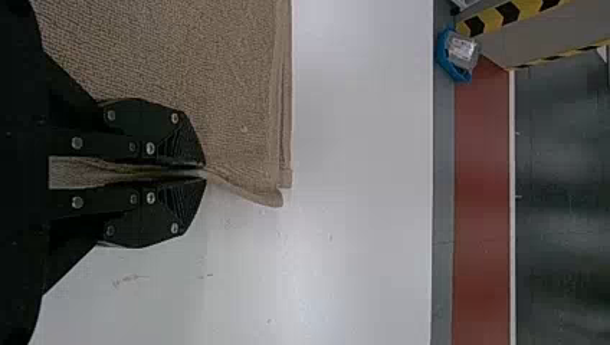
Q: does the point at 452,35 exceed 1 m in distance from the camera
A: Yes
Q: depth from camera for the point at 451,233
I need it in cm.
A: Depth: 194 cm.
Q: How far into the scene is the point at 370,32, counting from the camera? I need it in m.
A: Roughly 0.33 m from the viewpoint.
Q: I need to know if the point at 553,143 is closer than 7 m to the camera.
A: Yes
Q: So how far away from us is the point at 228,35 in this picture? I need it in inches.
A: The depth is 9 in.
